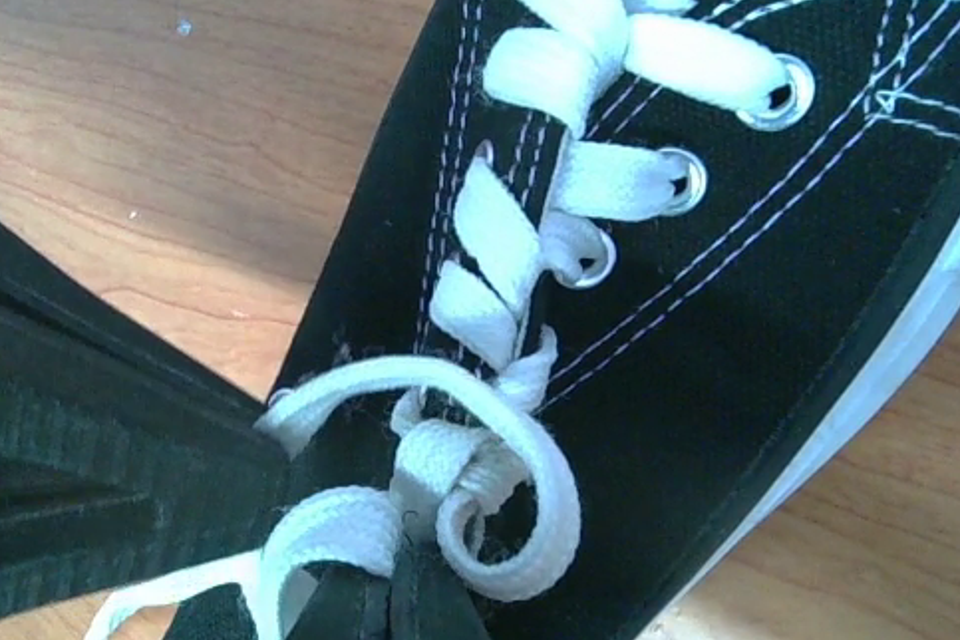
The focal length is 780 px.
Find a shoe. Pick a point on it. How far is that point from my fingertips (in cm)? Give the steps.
Where the fingertips would meet: pixel (396, 588), depth ≈ 9.5 cm
Shoe: pixel (690, 185), depth ≈ 10.6 cm
Ahead = object depth − fingertip depth = 10.6 − 9.5 = 1.1 cm
Right of the fingertips ≈ 4.0 cm
Down from the fingertips ≈ -5.1 cm
Straight-line distance = √(ahead² + right² + down²) = √(1.1² + 4.0² + (-5.1)²) = 6.6 cm
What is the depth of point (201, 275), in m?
0.189
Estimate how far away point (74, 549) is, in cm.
9.3
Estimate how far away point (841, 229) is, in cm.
9.9
